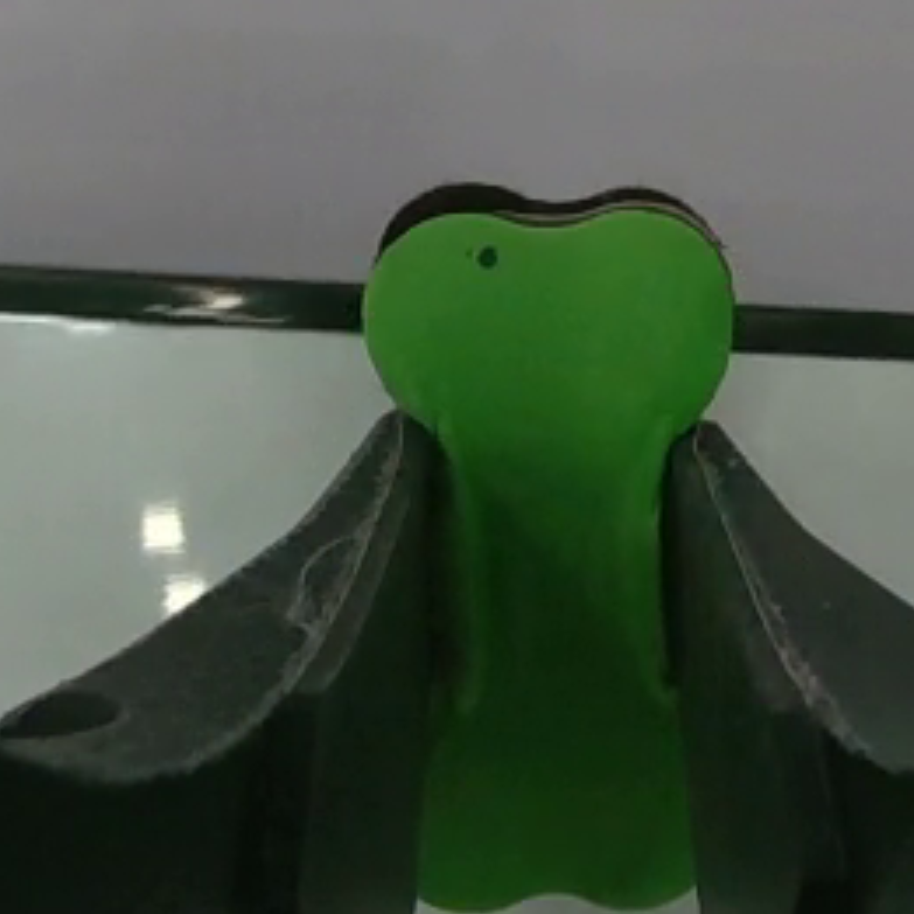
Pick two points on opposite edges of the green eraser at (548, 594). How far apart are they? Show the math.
True size ~ 7.2 cm
Edge pixels: (548, 204), (548, 894)
Apparent size = 894 - 204 = 690 px
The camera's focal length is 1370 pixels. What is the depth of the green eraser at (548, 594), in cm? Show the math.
Depth = focal length * true size / apparent size = 1370 * 7.2 / 690 = 14.3 cm
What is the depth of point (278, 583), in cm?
9.8
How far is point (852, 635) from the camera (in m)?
0.088
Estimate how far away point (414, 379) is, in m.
0.136
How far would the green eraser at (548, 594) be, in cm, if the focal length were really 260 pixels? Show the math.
Depth = focal length * true size / apparent size = 260 * 7.2 / 690 = 2.7 cm
